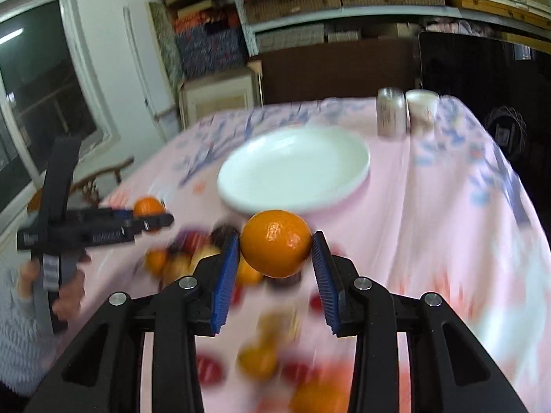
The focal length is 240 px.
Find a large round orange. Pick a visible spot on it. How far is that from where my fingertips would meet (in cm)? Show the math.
Where the fingertips would meet: pixel (278, 244), depth ≈ 12.9 cm
Large round orange: pixel (276, 239), depth ≈ 10.7 cm
Forward = object depth − fingertip depth = 10.7 − 12.9 = -2.2 cm
Right of the fingertips ≈ -0.1 cm
Down from the fingertips ≈ -0.9 cm
Distance = √(forward² + right² + down²) = √((-2.2)² + (-0.1)² + (-0.9)²) = 2.4 cm
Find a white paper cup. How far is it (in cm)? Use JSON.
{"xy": [421, 102], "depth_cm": 38.3}
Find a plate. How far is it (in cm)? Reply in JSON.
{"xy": [299, 170], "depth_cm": 41.9}
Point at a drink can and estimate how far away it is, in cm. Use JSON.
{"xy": [391, 100], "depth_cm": 41.2}
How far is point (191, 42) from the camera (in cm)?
141.5
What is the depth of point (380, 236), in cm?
26.9
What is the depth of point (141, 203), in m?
0.243
